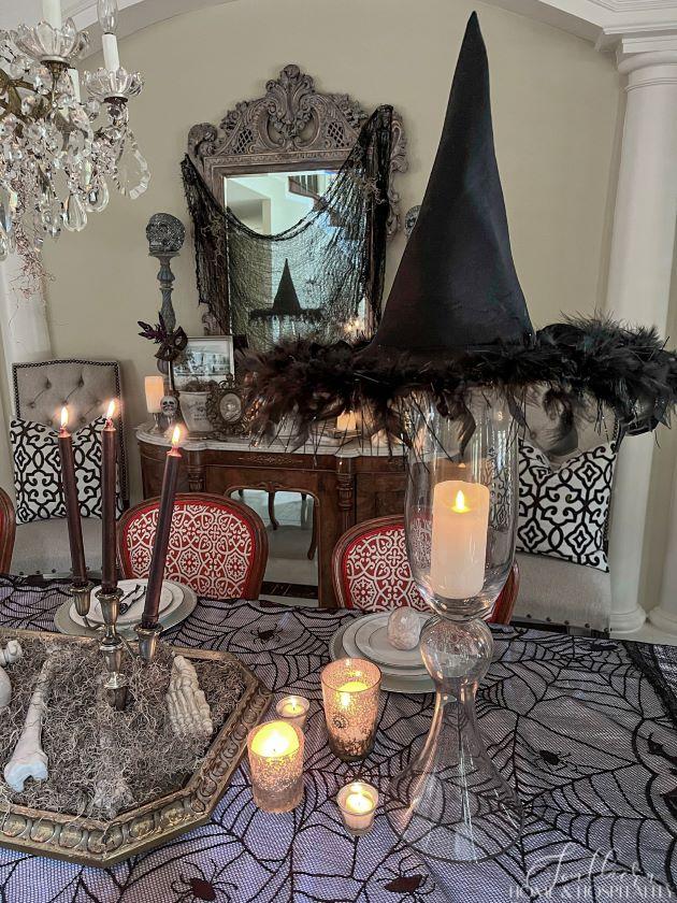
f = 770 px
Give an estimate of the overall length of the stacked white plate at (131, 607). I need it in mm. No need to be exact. About 274 millimetres.
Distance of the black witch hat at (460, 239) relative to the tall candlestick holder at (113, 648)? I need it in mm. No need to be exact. About 728 millimetres.
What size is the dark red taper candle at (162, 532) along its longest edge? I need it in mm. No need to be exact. About 265 millimetres.
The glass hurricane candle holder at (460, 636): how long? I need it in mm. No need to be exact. About 603 millimetres.
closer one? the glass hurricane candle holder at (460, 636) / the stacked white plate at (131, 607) The glass hurricane candle holder.
